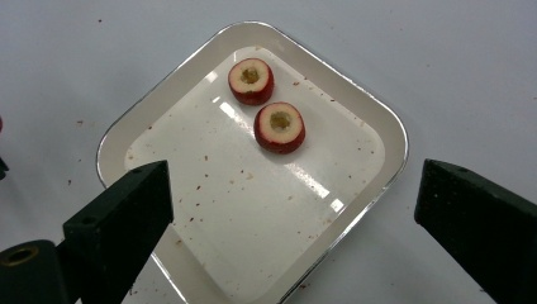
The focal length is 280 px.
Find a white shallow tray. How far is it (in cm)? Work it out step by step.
Pixel: (269, 207)
Edge pixels: (154, 256), (338, 72)
Size in pixels = √((338 − 154)² + (256 − 72)²) = 260 px
Actual size ≈ 15.8 cm
Distance from the camera = focal length × actual size ÷ size in pixels = 280 × 15.8 ÷ 260 = 17.0 cm
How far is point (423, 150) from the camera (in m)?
0.163
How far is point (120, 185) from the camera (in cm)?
7.4
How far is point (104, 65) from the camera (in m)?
0.227
